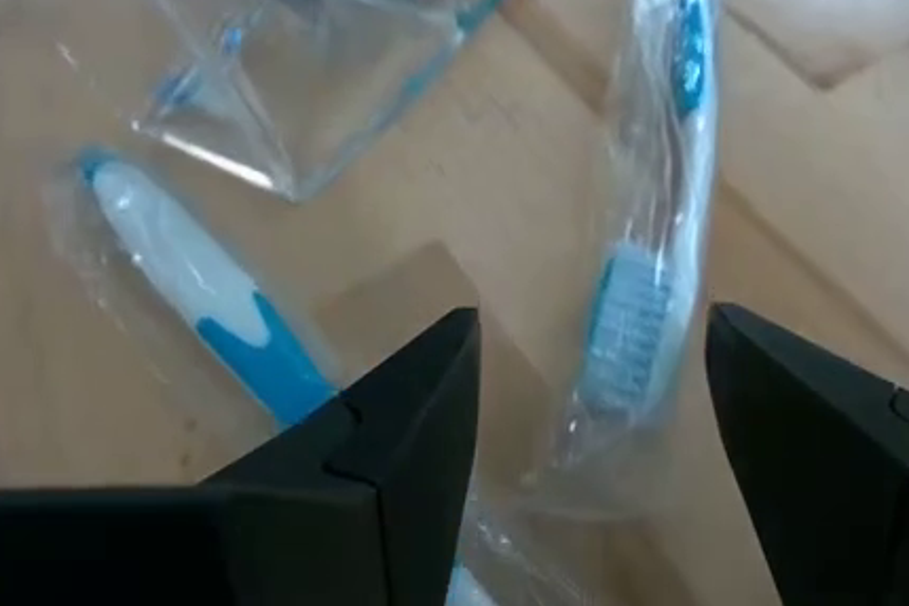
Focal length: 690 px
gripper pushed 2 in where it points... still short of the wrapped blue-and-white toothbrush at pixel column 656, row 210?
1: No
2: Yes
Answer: 1
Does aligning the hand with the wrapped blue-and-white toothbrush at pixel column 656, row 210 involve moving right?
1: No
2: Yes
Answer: 2
